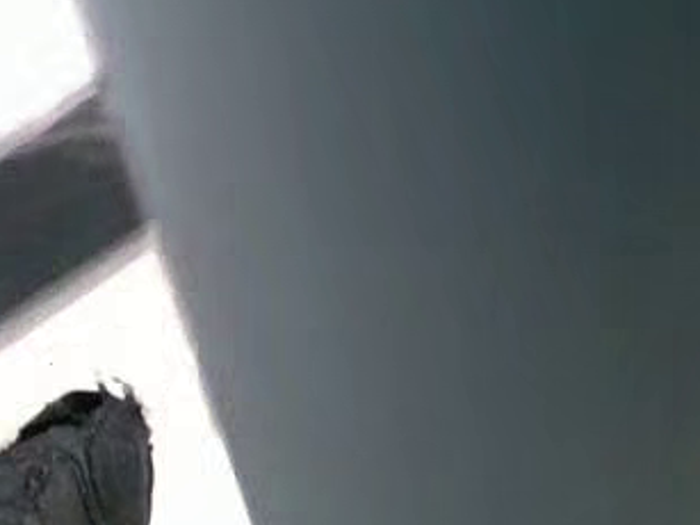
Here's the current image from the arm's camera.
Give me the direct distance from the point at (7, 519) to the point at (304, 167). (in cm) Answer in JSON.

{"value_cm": 4.0}

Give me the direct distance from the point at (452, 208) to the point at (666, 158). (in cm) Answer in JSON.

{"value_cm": 1.0}

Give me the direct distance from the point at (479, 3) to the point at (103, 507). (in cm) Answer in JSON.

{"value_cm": 6.0}

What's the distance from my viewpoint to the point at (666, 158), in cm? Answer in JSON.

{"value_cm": 4.3}

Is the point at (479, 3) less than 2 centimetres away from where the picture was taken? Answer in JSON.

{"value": false}

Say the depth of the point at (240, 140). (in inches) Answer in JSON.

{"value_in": 2.0}

